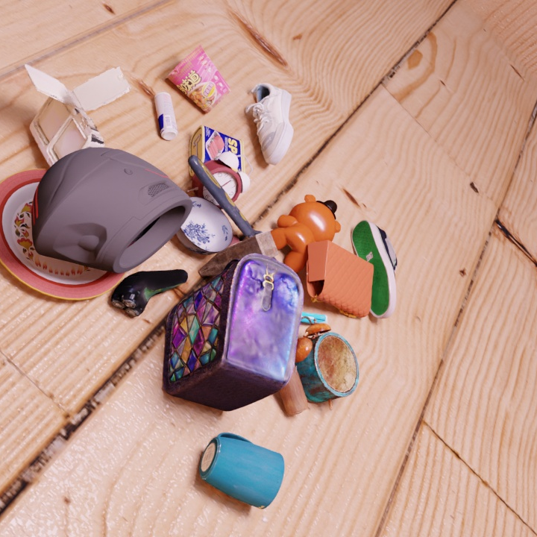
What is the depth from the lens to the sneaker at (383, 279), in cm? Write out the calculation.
Edges: (365, 220), (390, 315)
Physical size across the view ≈ 20.5 cm
Size in pixels = √((390 - 365)² + (315 - 220)²) = 98 px
Focal length ≈ 680 px
Depth = focal length × physical size / size in pixels = 680 × 20.5 / 98 = 142.2 cm
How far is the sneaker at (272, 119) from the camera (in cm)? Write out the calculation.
Edges: (267, 83), (272, 165)
Physical size across the view ≈ 17.3 cm
Size in pixels = √((272 - 267)² + (165 - 83)²) = 82 px
Depth = focal length × physical size / size in pixels = 680 × 17.3 / 82 = 143.5 cm
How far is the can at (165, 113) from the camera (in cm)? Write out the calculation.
Edges: (161, 92), (170, 140)
Physical size across the view ≈ 9.4 cm
Size in pixels = √((170 - 161)² + (140 - 92)²) = 49 px
Depth = focal length × physical size / size in pixels = 680 × 9.4 / 49 = 130.4 cm
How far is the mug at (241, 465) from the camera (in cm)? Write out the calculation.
Edges: (202, 452), (280, 486)
Physical size across the view ≈ 12.5 cm
Size in pixels = √((280 - 202)² + (486 - 452)²) = 85 px
Depth = focal length × physical size / size in pixels = 680 × 12.5 / 85 = 100.0 cm
